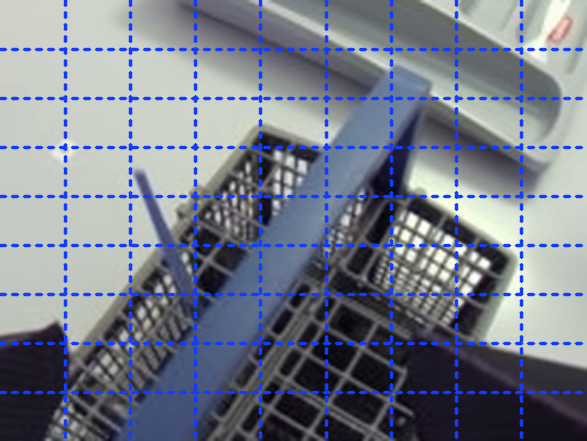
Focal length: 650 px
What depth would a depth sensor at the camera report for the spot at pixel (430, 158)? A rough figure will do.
47 centimeters.
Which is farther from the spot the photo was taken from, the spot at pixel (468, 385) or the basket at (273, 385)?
The basket at (273, 385).
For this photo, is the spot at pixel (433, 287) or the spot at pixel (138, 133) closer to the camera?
The spot at pixel (433, 287).
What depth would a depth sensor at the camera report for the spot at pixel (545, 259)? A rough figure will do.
43 centimeters.
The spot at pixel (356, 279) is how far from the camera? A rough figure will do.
29 centimeters.
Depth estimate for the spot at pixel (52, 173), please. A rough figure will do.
45 centimeters.
